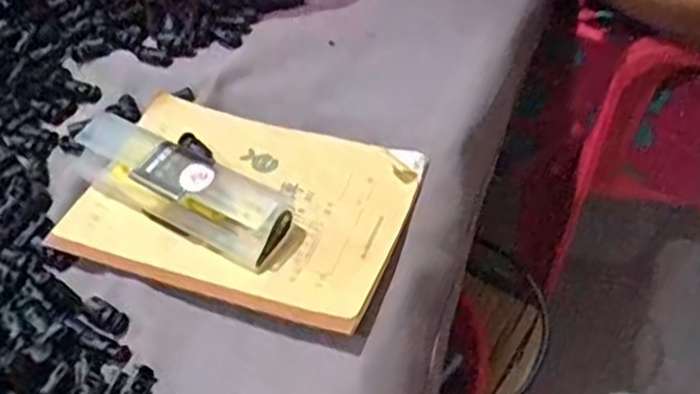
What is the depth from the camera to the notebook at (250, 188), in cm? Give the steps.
Opposite edges: (76, 134), (405, 226)
True span across the view ≈ 22.0 cm
Span in the image = √((405 - 76)² + (226 - 134)²) = 342 px
Focal length ≈ 730 px
Distance from the camera = focal length · true span / span in the image = 730 · 22.0 / 342 = 47.0 cm
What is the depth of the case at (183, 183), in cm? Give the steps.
Opposite edges: (81, 129), (285, 239)
True span across the view ≈ 14.7 cm
Span in the image = √((285 - 81)² + (239 - 129)²) = 232 px
Distance from the camera = focal length · true span / span in the image = 730 · 14.7 / 232 = 46.3 cm
